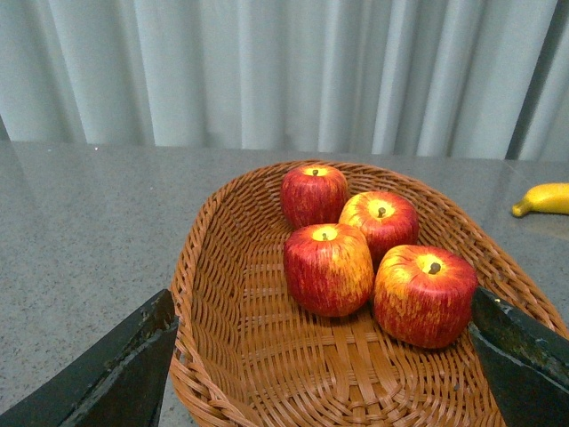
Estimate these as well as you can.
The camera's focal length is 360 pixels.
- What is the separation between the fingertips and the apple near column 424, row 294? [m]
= 0.150
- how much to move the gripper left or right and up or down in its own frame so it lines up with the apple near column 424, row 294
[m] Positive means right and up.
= [0.081, -0.085]
